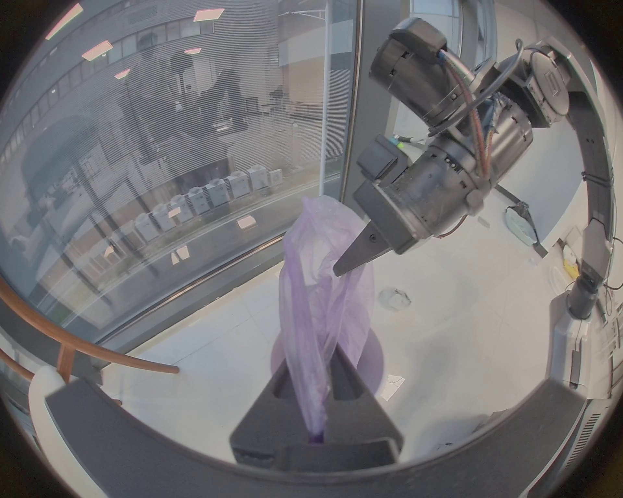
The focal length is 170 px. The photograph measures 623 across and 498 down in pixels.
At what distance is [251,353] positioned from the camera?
459 millimetres

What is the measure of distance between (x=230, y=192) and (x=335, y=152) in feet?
1.44

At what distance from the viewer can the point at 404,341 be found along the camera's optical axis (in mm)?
488

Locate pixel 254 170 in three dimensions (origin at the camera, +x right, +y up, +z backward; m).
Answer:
(-0.174, 0.243, -0.475)

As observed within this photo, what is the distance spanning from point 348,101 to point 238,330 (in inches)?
35.62

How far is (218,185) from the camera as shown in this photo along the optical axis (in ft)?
1.41

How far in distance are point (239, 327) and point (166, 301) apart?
0.30 m

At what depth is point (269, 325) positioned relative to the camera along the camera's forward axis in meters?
0.52

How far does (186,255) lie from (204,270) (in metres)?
0.10

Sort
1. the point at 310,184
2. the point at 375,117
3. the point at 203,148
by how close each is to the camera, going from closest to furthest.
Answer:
1. the point at 203,148
2. the point at 375,117
3. the point at 310,184

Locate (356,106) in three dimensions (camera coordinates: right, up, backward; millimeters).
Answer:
(170, 535, -496)

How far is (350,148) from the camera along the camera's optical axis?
0.63m

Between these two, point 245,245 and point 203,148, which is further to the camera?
point 245,245

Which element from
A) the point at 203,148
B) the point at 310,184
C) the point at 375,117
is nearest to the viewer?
the point at 203,148

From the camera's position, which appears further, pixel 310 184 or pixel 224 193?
pixel 310 184

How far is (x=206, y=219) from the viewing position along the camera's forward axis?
1.528 ft

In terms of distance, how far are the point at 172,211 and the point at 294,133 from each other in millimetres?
437

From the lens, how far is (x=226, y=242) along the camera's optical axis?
0.56 m

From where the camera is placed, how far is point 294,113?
1.424 ft

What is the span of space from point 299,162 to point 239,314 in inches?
22.72

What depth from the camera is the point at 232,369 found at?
41.9cm

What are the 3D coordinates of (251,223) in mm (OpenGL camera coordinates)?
(-217, 94, -590)

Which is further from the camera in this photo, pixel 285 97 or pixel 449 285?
pixel 449 285
